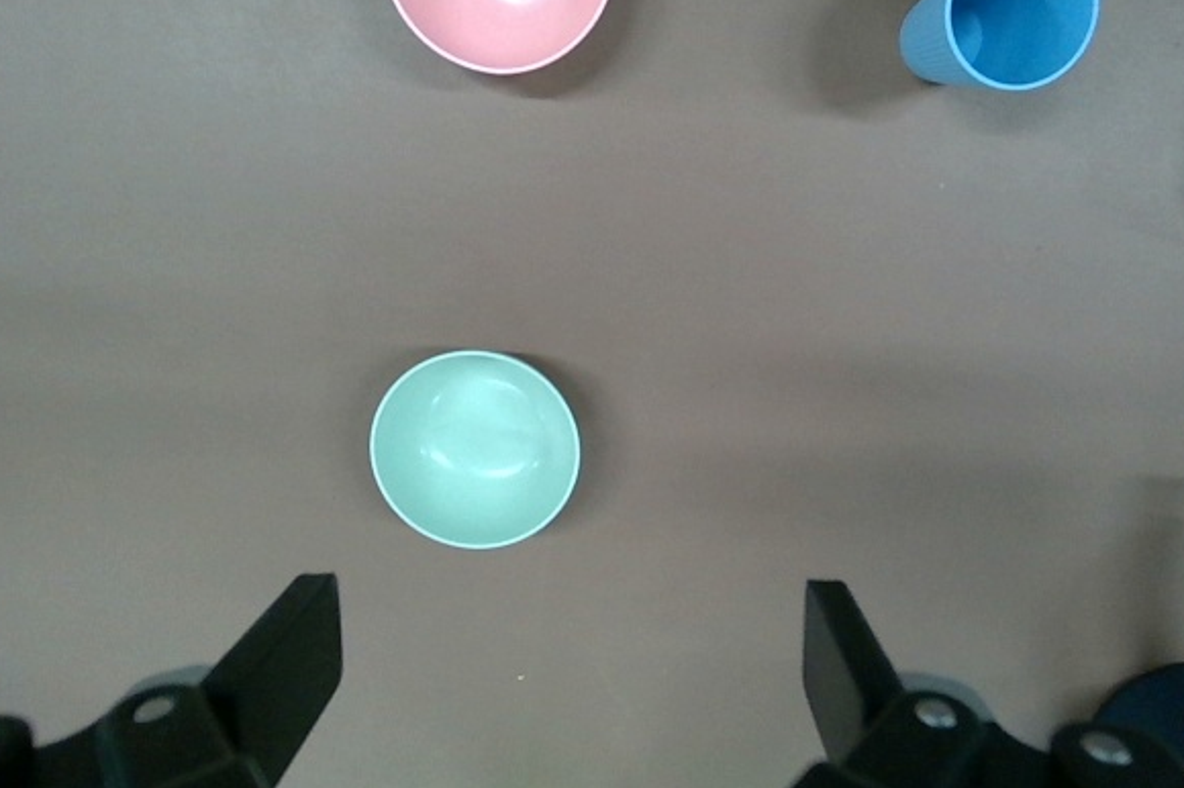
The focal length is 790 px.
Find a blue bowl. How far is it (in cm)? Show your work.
Pixel: (474, 444)
Opposite edges: (370, 450), (578, 450)
Span in pixels = 578 - 370 = 208 px
Real span ≈ 13.7 cm
Depth = focal length × real span / span in pixels = 790 × 13.7 / 208 = 52.0 cm
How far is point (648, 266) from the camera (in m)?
0.536
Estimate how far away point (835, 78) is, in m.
0.518
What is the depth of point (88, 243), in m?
0.523
